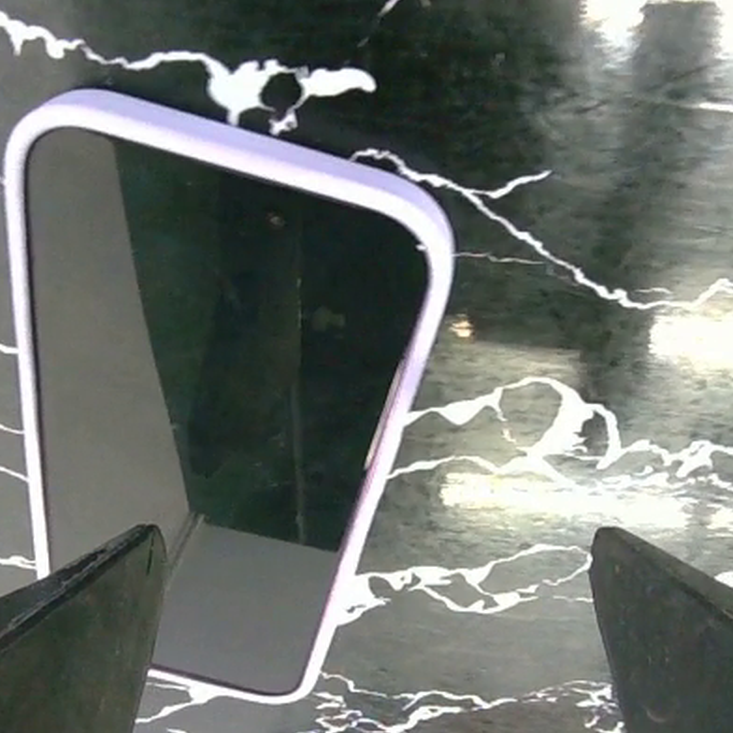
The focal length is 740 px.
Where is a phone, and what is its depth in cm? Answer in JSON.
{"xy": [230, 290], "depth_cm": 13.6}
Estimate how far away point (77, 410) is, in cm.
16.3
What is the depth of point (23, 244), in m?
0.136
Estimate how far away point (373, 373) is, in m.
0.144
